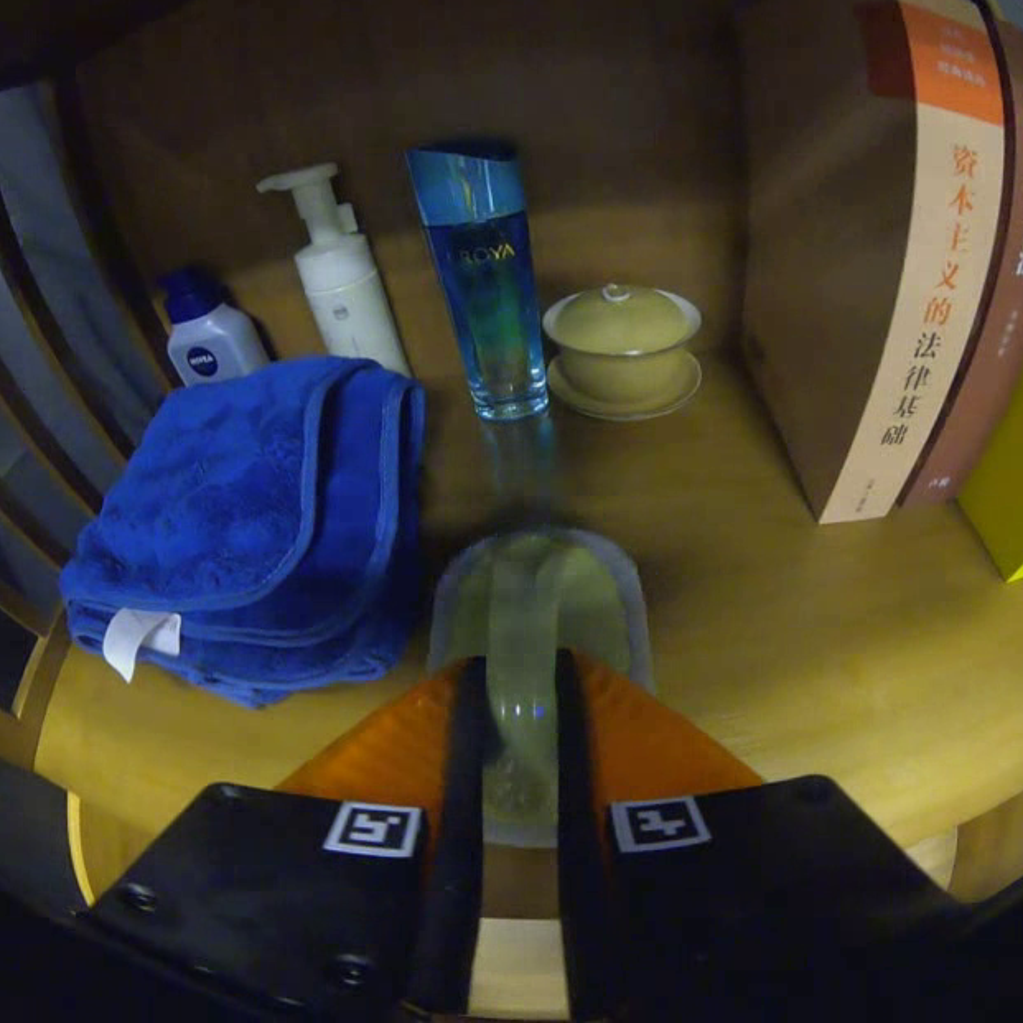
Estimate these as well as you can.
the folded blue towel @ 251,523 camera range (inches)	7.4
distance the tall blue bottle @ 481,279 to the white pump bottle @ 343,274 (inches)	3.5
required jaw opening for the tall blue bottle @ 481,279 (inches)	1.8
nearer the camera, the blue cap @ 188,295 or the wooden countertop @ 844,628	wooden countertop
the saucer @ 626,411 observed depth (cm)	28.6
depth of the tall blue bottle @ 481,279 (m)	0.252
